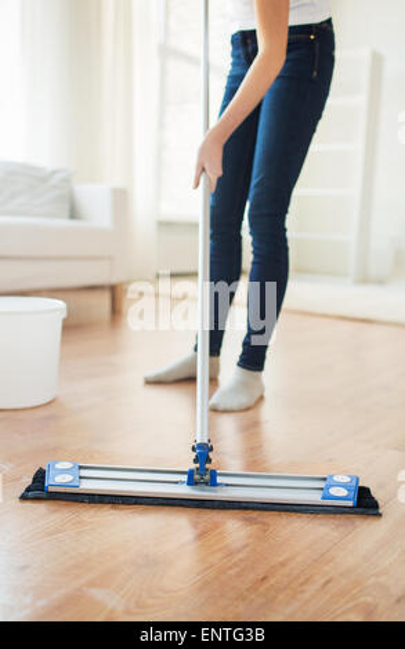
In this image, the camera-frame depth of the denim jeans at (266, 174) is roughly 2.4 metres.
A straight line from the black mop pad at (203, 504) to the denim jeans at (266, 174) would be 0.9 metres long.
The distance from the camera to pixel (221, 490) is 1.9 metres.
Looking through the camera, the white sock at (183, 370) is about 2.7 metres away.
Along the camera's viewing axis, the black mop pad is 1.9 metres out.
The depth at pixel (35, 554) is 1.8 metres.
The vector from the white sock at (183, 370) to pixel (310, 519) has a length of 0.9 metres.
